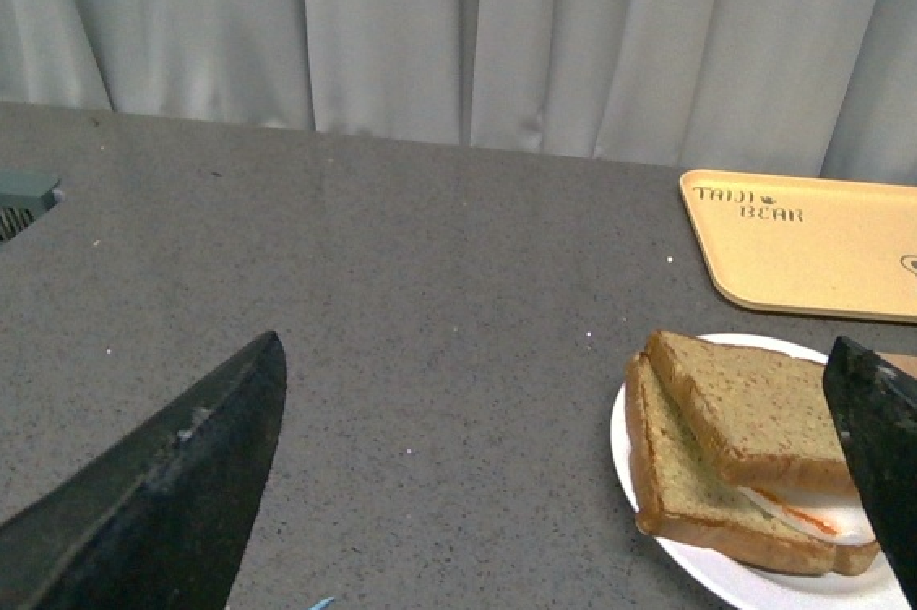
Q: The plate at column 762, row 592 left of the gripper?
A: no
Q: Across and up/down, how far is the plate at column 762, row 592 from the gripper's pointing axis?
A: 123 millimetres right, 240 millimetres down
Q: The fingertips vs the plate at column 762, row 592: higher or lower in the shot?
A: higher
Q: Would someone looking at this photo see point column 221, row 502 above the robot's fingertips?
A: no
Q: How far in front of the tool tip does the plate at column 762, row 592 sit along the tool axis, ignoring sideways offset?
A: 105 millimetres
